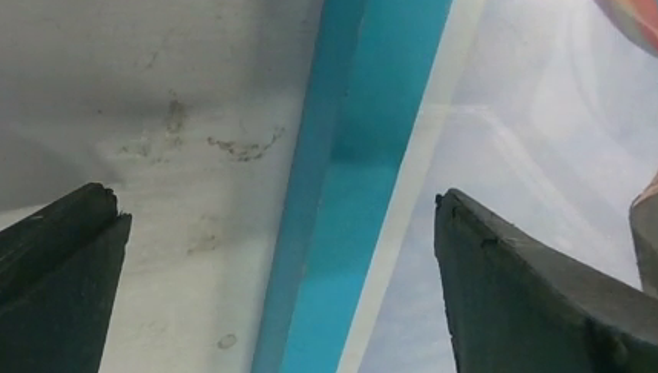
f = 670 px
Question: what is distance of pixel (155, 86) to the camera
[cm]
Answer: 14.3 centimetres

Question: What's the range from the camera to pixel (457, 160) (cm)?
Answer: 20.0 centimetres

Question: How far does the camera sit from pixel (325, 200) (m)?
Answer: 0.167 metres

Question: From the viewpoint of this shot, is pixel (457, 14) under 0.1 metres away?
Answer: no

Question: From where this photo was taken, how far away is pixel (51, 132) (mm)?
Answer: 139 millimetres

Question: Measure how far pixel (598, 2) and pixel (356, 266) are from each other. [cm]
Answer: 9.8 centimetres

